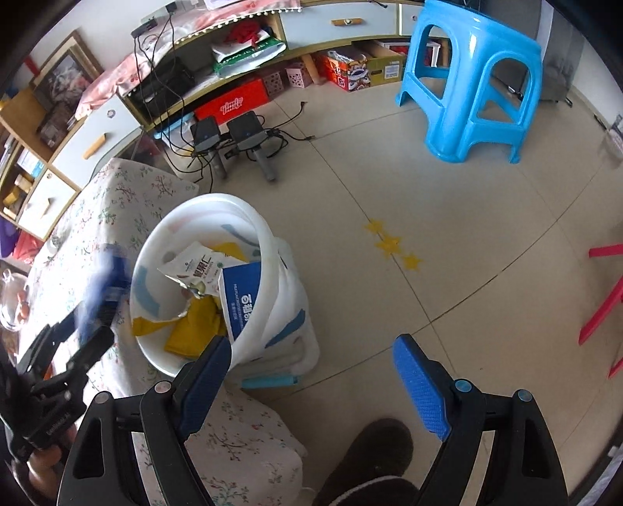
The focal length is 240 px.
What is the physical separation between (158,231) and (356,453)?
1.558ft

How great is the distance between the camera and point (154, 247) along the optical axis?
24.2 cm

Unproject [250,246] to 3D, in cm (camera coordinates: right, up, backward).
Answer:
(-8.9, 3.9, -33.0)

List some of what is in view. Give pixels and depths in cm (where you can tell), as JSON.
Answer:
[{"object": "bin", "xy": [269, 241], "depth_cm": 19.5}, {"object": "white carton", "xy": [199, 269], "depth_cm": 26.0}, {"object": "blue stool", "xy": [475, 86]}, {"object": "yellow wrapper", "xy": [195, 327], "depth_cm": 24.7}, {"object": "red stool", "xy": [601, 314]}]

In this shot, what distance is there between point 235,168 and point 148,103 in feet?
1.36

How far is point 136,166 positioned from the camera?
13.79 inches

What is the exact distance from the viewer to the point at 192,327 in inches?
9.66

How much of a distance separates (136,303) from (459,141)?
0.79 meters

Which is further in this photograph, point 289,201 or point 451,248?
point 289,201

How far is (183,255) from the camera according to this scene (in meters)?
0.27

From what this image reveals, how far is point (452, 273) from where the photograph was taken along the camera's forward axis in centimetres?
46.9

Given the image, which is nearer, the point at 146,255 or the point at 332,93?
the point at 146,255

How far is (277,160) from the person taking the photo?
64.5 cm

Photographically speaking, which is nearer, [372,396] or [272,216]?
[372,396]

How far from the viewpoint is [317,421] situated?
1.379 ft

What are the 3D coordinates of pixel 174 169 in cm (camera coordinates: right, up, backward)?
(-50.2, 37.9, -70.6)

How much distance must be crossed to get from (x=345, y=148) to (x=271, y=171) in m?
0.23

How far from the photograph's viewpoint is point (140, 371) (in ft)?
0.60
